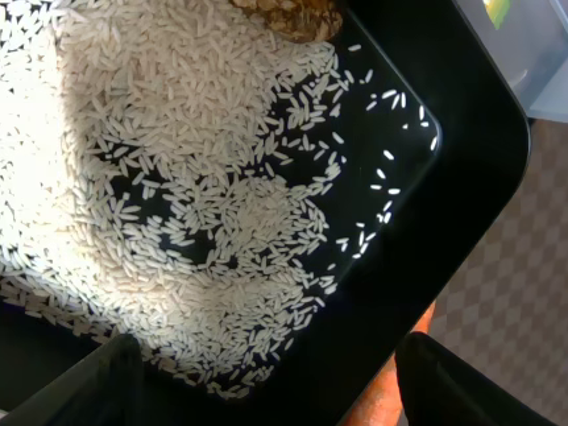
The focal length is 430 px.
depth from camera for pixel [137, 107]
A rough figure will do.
146 millimeters

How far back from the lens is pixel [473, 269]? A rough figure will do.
245 millimeters

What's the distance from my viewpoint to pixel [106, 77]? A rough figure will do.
139 millimeters

